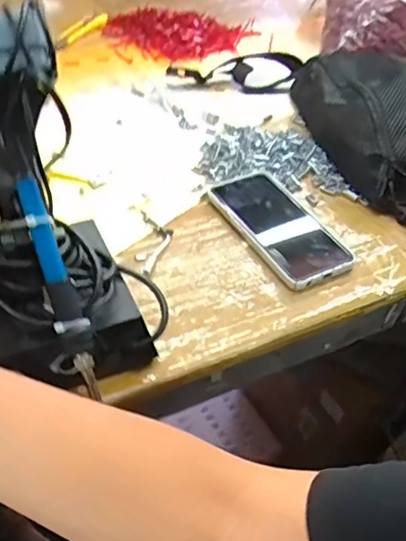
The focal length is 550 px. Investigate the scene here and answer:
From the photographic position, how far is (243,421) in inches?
50.02

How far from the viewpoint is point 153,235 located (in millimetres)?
561

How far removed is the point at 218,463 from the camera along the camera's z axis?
250 mm

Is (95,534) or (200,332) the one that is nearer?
(95,534)

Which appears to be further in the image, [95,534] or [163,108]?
[163,108]

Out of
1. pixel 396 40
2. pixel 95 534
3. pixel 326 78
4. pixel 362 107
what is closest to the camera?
pixel 95 534

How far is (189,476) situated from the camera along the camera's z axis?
0.241 meters

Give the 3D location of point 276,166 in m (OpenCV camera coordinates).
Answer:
(0.084, -0.116, 0.648)

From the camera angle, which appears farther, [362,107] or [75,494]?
[362,107]

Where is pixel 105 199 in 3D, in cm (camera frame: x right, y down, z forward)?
(-10.2, -7.2, 59.8)

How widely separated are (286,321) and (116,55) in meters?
0.532

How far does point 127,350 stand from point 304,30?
0.795 meters

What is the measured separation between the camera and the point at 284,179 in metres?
0.636

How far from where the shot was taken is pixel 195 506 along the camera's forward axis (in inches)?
9.16

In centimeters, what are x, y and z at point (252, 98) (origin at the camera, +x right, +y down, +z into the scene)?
(6.8, -22.5, 77.5)

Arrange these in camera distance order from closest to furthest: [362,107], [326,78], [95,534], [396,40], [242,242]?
1. [95,534]
2. [242,242]
3. [362,107]
4. [326,78]
5. [396,40]

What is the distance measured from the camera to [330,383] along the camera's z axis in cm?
93.4

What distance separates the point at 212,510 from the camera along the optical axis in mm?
230

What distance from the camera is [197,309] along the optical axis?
498mm

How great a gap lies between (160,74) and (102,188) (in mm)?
262

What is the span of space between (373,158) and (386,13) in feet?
1.028

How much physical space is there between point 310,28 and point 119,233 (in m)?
0.627

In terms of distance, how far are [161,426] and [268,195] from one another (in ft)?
1.222
